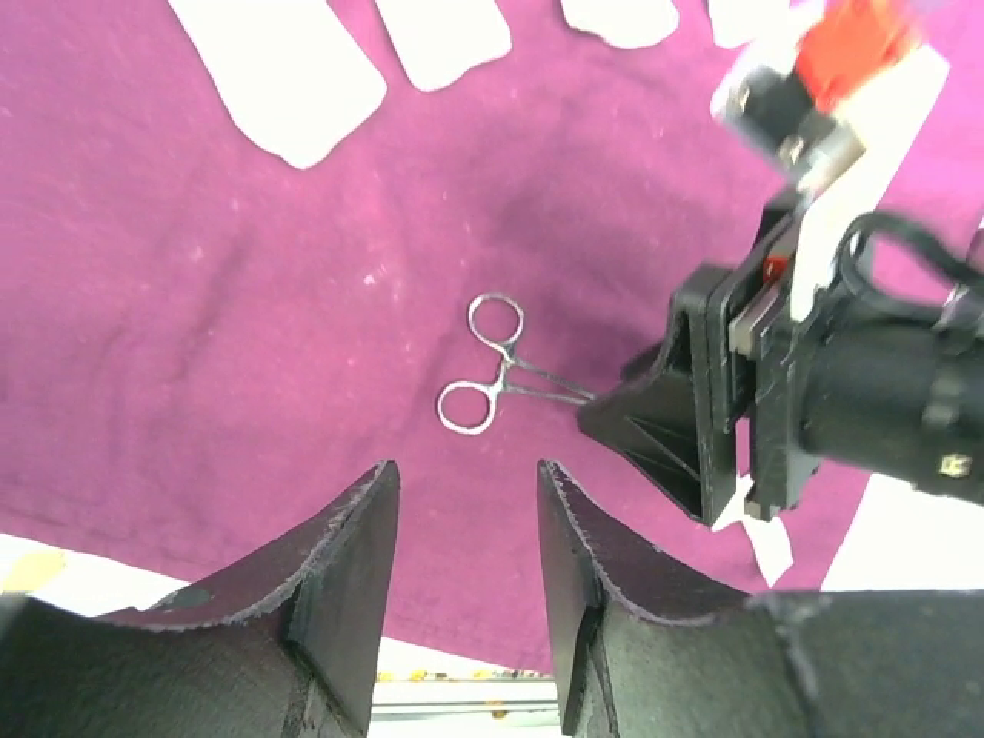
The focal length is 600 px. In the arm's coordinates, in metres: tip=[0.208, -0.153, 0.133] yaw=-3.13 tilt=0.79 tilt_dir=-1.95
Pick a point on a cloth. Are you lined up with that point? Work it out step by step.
Cloth: pixel (234, 329)
Spot straight below the gripper: (377, 395)
Offset right in the image ~ -0.057 m
Offset up in the image ~ 0.029 m
Image right, in the arm's axes = (cos(yaw), sin(yaw)) = (cos(-3.13), sin(-3.13)) = (-1.000, -0.012)
Image up, in the arm's axes = (-sin(yaw), cos(yaw)) = (0.012, -1.000)
Move = offset right * image right + offset up * image up = -0.057 * (-1.000, -0.012) + 0.029 * (0.012, -1.000) = (0.057, -0.028) m
New position = tip + move = (0.208, -0.153) + (0.057, -0.028) = (0.265, -0.181) m
Length of the move = sqrt(0.057**2 + (-0.028)**2) = 0.064 m
Lined up (within 0.02 m)? 0.064 >= 0.02, so no
